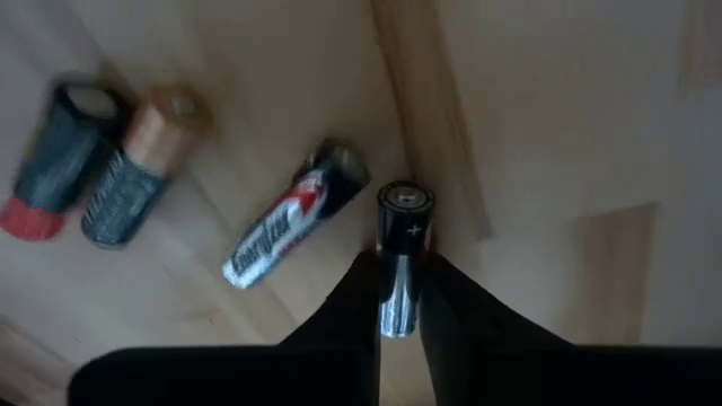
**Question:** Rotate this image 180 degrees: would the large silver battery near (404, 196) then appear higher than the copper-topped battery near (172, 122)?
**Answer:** yes

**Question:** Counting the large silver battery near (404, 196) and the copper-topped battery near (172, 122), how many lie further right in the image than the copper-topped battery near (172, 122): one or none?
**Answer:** one

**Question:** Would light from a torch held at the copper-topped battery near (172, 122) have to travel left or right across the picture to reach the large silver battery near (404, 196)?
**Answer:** right

